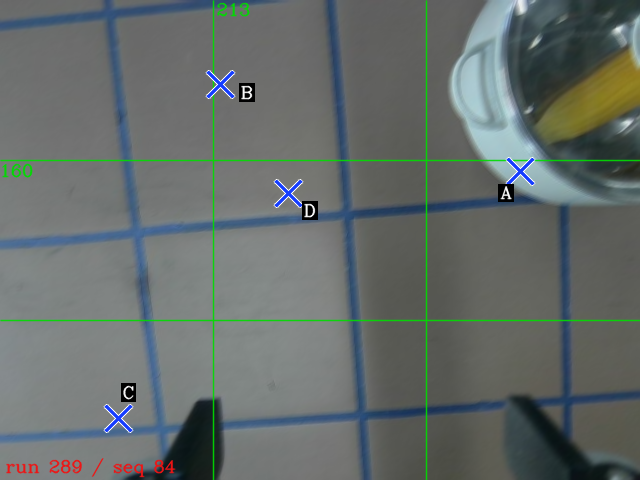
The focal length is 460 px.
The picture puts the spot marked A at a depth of 42.7 cm.
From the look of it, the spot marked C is 55.2 cm from the camera.
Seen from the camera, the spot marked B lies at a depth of 50.5 cm.
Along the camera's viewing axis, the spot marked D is 51.8 cm out.
